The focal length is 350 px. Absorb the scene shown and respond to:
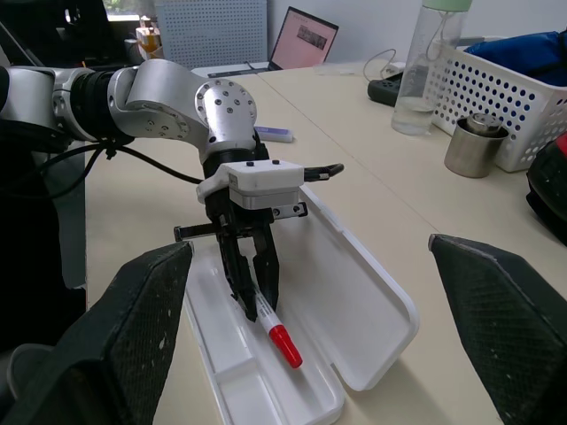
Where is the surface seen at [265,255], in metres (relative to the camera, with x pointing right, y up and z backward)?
(-0.014, -0.035, -0.286)

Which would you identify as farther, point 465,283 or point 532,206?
point 532,206

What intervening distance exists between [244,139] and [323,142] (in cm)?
32.5

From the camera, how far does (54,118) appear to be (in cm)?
31.3

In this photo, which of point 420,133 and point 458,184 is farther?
point 420,133

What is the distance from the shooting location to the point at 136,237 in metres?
0.39

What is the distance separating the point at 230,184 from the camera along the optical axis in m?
0.25

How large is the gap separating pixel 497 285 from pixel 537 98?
0.53m

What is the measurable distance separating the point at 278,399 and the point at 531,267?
0.24 m

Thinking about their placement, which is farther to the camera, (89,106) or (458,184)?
(458,184)

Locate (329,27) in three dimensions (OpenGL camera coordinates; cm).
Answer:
(14.1, 56.2, -104.7)

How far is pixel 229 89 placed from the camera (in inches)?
12.05

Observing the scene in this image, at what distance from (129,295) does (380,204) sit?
17.03 inches

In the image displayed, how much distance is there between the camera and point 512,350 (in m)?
0.07

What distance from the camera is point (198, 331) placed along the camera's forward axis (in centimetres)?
29.9

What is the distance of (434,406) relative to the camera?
26.6 centimetres

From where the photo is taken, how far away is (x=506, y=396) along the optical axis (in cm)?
7.0

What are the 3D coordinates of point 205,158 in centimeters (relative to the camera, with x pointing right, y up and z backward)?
(-6.6, 4.6, -30.0)

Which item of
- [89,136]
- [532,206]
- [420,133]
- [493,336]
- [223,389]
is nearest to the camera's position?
[493,336]

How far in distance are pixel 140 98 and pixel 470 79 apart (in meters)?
0.53

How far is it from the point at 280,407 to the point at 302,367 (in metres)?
0.04

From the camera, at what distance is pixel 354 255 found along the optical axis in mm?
260

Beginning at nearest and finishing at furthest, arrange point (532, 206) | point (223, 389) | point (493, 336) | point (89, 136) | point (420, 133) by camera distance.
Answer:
1. point (493, 336)
2. point (223, 389)
3. point (89, 136)
4. point (532, 206)
5. point (420, 133)
